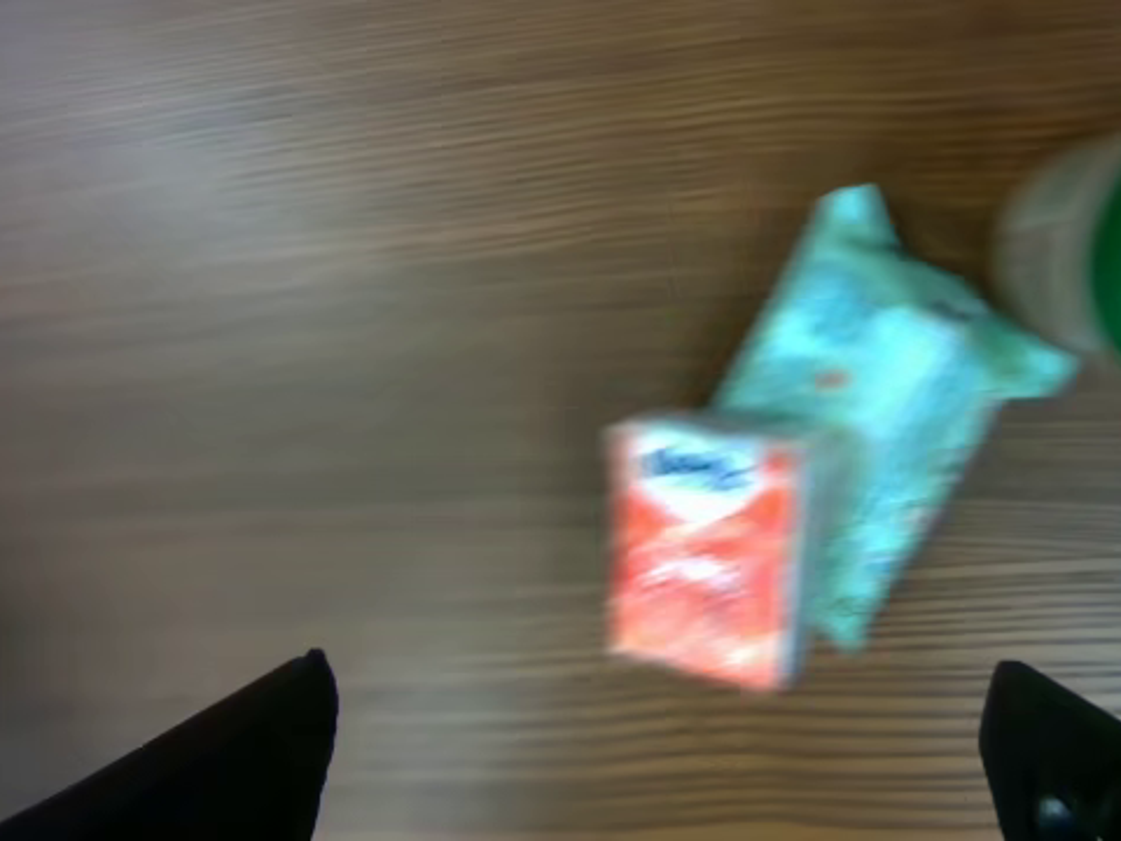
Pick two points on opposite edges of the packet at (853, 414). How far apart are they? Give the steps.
True span ≈ 7.2 cm
Opposite edges: (750, 333), (948, 488)
Apparent span = sqrt((948 - 750)^2 + (488 - 333)^2) = 251 px
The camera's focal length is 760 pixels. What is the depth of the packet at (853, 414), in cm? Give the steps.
Depth = focal length * true span / apparent span = 760 * 7.2 / 251 = 21.8 cm
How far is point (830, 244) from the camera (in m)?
0.215
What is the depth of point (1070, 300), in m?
0.176
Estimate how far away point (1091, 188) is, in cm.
17.0
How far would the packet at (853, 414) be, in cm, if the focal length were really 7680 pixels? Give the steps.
Depth = focal length * true span / apparent span = 7680 * 7.2 / 251 = 220.3 cm
